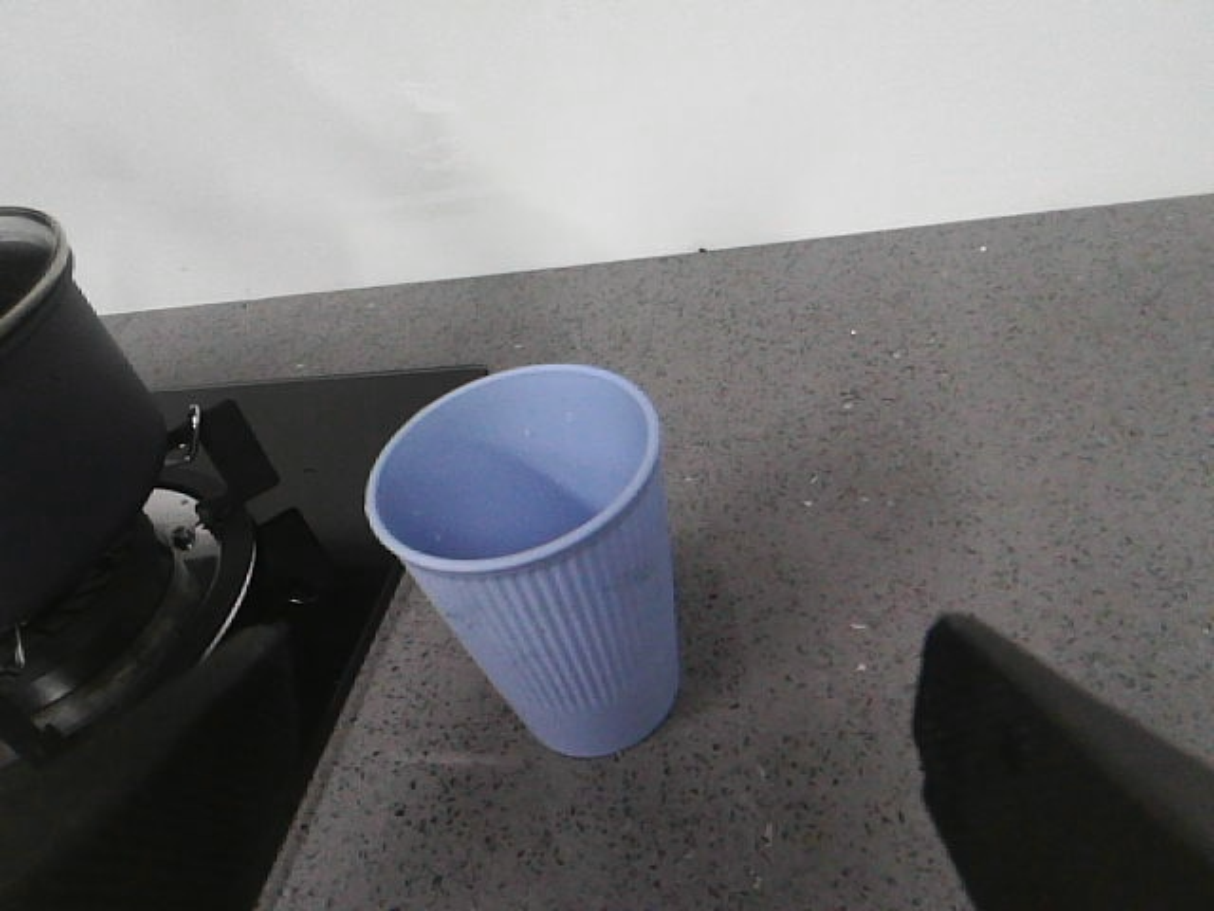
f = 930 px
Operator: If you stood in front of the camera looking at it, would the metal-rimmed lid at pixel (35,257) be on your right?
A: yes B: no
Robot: A: yes
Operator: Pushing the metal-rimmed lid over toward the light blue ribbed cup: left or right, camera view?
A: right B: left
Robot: A: right
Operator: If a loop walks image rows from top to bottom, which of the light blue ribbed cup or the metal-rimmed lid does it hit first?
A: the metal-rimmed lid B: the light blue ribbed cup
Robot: A: the metal-rimmed lid
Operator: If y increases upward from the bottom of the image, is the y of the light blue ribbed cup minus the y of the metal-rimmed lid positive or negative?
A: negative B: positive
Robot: A: negative
